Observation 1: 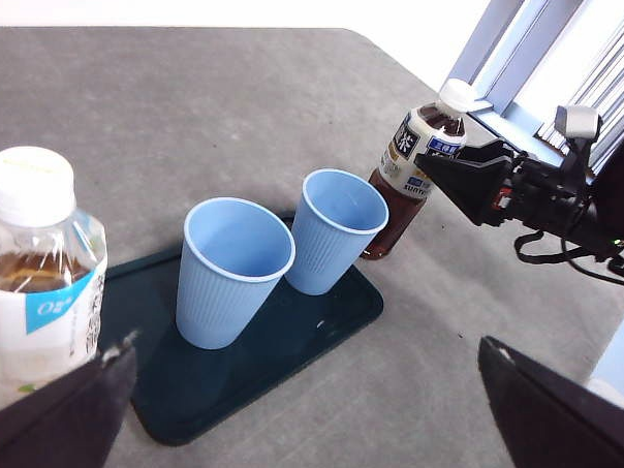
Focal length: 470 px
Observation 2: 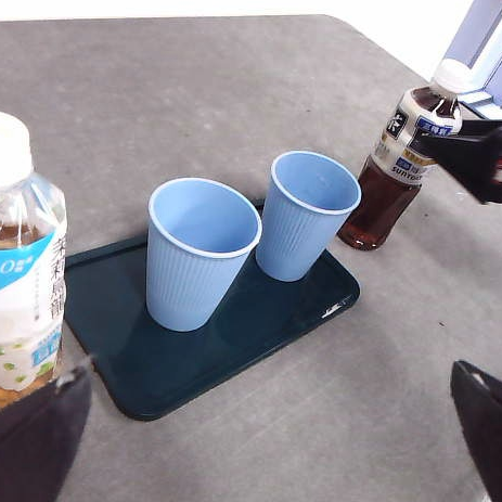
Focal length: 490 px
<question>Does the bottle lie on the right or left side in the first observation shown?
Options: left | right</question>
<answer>right</answer>
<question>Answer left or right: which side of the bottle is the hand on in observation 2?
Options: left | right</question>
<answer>left</answer>
